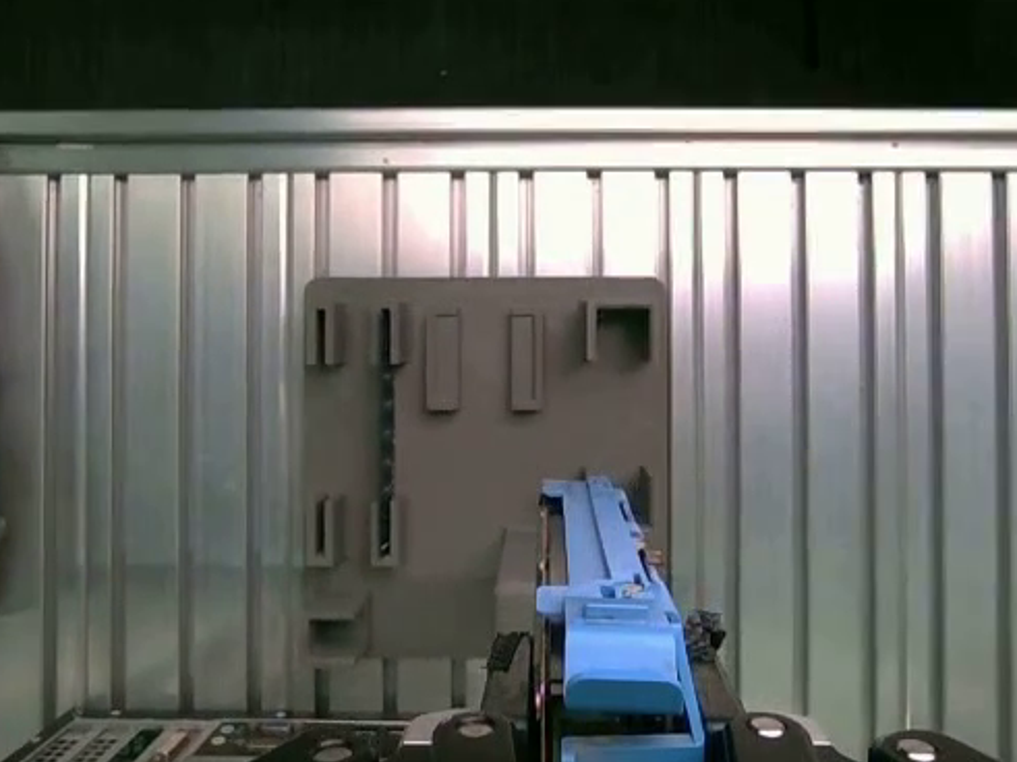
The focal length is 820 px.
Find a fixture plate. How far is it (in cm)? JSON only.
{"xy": [487, 440], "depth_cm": 46.3}
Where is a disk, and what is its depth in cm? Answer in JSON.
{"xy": [601, 574], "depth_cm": 17.4}
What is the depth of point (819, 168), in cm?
47.9
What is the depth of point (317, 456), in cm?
46.5
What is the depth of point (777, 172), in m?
0.478
